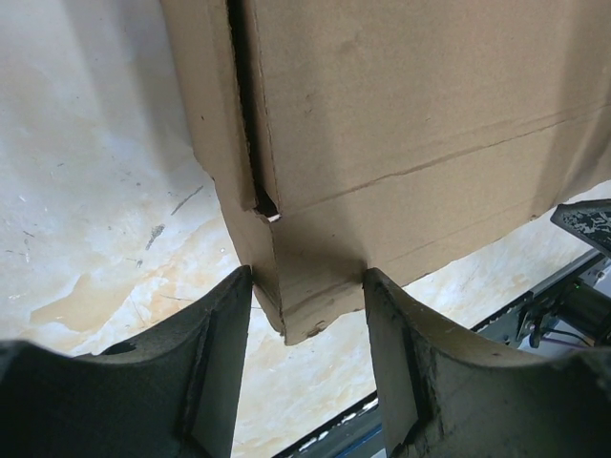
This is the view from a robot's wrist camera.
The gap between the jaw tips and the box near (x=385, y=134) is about 2.5 inches.
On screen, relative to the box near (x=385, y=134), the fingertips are lower.
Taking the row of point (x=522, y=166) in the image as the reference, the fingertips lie below it.
